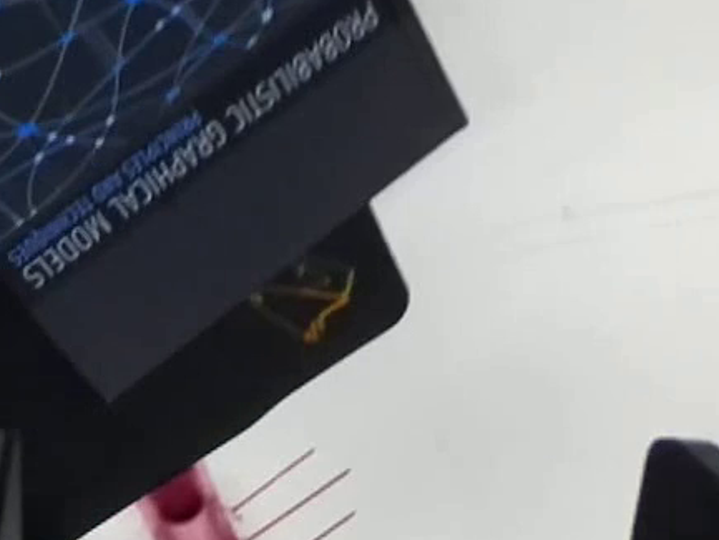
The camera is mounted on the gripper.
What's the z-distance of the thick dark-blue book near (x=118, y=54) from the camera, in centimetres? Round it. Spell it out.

forty-four centimetres

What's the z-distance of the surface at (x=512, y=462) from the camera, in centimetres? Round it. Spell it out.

seventy-two centimetres

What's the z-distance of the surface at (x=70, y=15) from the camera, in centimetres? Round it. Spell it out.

forty-two centimetres

